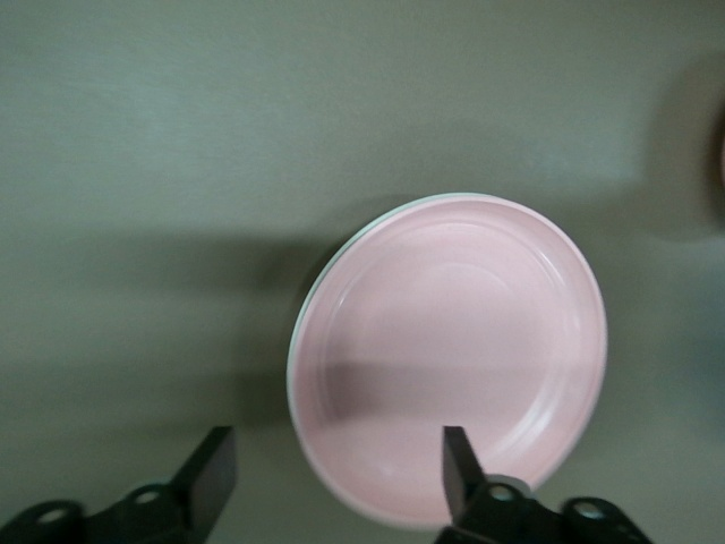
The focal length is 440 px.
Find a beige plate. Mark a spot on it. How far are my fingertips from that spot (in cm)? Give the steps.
Where the fingertips would meet: at (338, 442), depth: about 16.4 cm
Beige plate: at (298, 351), depth: about 23.9 cm
Forward = object depth - fingertip depth = 23.9 - 16.4 = 7.5 cm
Right of the fingertips: about -2.6 cm
Down from the fingertips: about -2.2 cm
Straight-line distance = sqrt(forward^2 + right^2 + down^2) = sqrt(7.5^2 + (-2.6)^2 + (-2.2)^2) = 8.2 cm
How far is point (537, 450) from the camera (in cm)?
29.5
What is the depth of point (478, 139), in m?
0.262
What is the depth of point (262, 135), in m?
0.227
